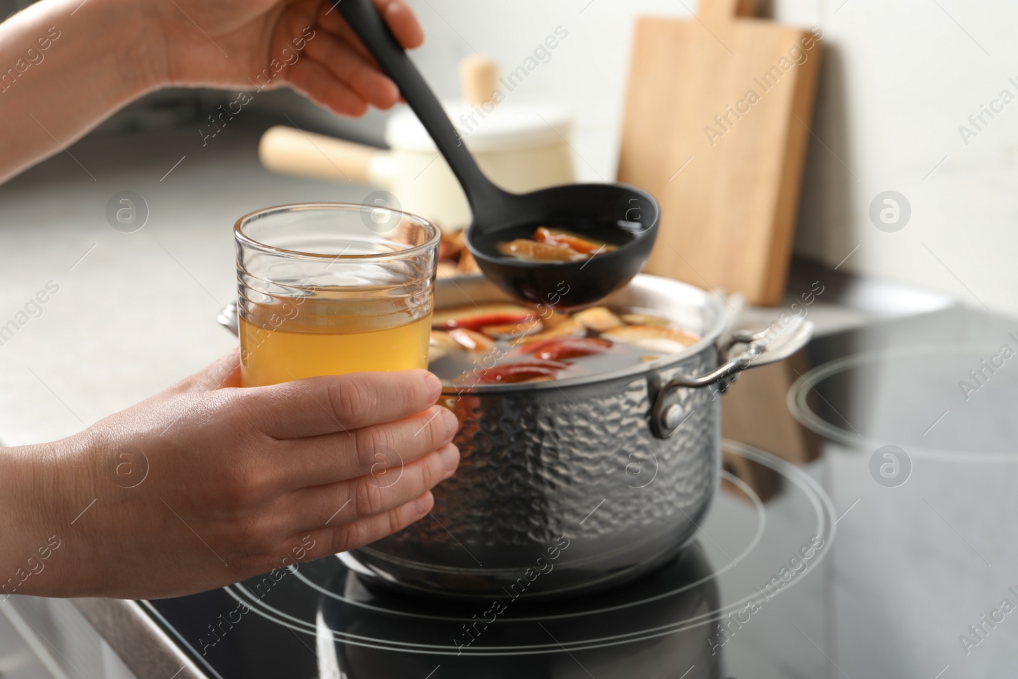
At full length, the ceramic lid at column 483, row 126 measures close to 6 in.
To fit around the glass cup at column 333, row 290, the fingers should spread 3 in.
The distance between the lens and the glass cup at column 333, row 290 is 24 in.
